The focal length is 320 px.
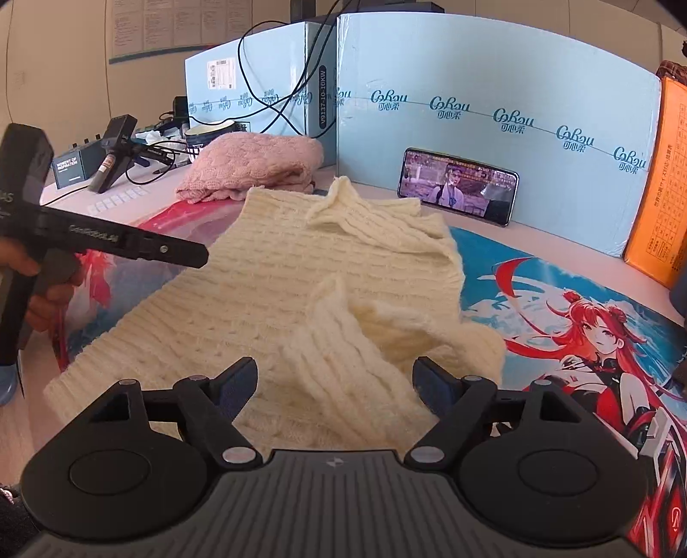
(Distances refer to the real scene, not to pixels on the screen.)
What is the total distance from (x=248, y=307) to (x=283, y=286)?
32 mm

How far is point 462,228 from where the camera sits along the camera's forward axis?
364 millimetres

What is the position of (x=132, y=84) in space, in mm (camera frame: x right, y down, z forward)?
(-1295, -1299, 1465)

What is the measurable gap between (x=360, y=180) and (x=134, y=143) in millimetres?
498

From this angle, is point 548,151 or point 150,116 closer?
point 548,151

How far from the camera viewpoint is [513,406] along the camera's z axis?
78 mm

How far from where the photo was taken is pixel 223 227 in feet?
1.162

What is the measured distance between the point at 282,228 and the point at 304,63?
0.329 m

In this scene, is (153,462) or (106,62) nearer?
(153,462)

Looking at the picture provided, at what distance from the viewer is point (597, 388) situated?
16.1 centimetres

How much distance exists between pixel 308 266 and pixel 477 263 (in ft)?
0.546

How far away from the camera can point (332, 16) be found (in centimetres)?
39.6

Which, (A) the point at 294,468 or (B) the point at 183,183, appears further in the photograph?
(B) the point at 183,183

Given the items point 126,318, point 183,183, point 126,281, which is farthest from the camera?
point 183,183

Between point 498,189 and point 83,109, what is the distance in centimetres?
217.4

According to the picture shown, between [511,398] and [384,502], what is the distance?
0.188 feet

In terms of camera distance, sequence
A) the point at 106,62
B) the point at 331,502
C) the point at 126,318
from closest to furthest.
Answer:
the point at 331,502 < the point at 126,318 < the point at 106,62

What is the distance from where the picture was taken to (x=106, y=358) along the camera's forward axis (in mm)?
175

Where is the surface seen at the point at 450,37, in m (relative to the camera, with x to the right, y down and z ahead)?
(0.152, -0.319, 0.300)

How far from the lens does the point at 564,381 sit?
0.559 ft

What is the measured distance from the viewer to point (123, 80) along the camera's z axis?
4.607ft

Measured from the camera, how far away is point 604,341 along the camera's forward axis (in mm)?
198

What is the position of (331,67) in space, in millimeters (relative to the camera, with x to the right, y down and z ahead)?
(-1, -380, 466)
